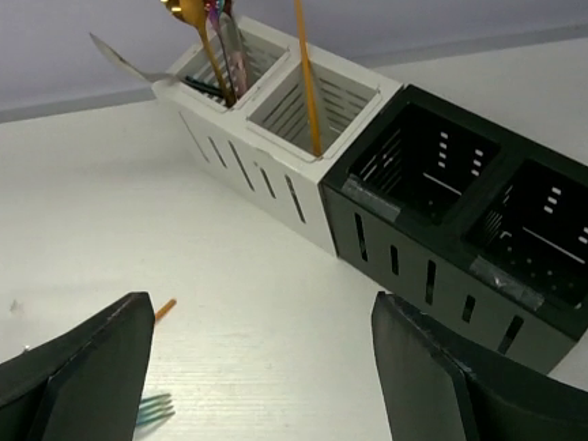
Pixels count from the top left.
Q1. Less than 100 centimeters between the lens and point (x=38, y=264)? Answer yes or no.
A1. Yes.

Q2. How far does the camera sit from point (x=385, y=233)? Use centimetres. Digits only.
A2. 37.4

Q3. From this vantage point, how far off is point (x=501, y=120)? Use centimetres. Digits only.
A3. 53.8

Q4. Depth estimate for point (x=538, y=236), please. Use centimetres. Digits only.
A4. 43.1

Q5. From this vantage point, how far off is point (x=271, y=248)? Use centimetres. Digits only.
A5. 51.2

